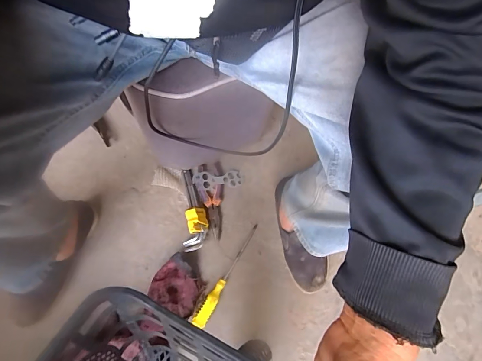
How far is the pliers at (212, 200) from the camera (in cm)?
74.6
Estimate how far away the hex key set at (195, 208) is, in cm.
72.8
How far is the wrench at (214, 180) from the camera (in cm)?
76.0
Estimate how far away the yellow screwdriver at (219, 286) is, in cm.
69.1
